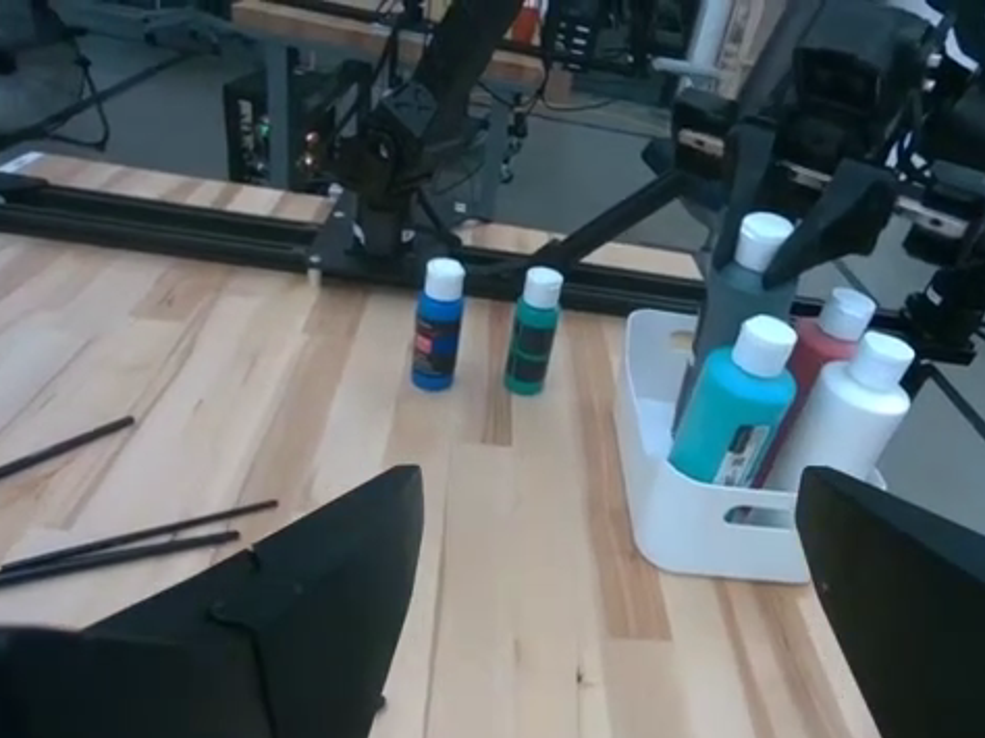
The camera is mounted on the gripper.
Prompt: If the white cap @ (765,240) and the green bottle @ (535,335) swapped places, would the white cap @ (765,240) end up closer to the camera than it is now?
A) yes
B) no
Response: B

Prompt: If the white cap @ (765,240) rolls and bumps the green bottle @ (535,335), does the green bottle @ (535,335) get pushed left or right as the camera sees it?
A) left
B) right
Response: A

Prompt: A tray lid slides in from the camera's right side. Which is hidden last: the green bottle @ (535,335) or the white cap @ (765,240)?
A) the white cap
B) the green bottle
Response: B

